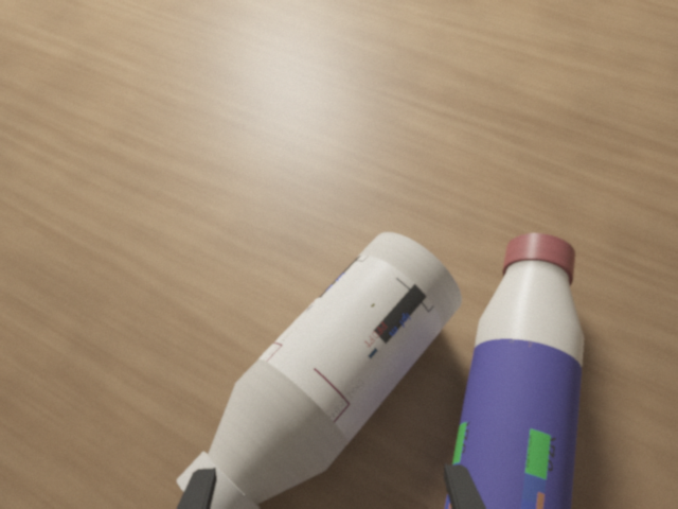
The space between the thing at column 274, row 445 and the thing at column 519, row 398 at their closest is 1.0 cm.
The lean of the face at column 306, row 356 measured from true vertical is 81°.
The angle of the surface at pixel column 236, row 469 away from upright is 64°.
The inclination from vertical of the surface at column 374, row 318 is 76°.
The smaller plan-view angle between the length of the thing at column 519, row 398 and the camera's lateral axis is 73°.
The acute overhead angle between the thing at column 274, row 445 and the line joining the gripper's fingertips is 48°.
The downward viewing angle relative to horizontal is 59°.
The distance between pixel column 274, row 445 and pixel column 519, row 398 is 8.9 cm.
